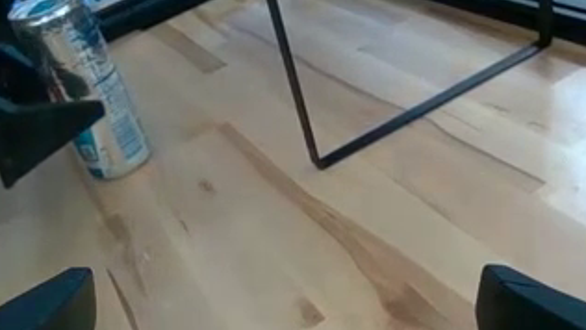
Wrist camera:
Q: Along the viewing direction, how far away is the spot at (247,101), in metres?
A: 0.504 metres, roughly.
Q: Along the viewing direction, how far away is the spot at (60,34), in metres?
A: 0.409 metres, roughly.
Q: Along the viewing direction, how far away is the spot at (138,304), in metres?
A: 0.337 metres, roughly.
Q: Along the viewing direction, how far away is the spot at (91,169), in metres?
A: 0.459 metres, roughly.
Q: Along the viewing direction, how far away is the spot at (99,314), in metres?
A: 0.338 metres, roughly.
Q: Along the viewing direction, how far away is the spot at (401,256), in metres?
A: 0.322 metres, roughly.
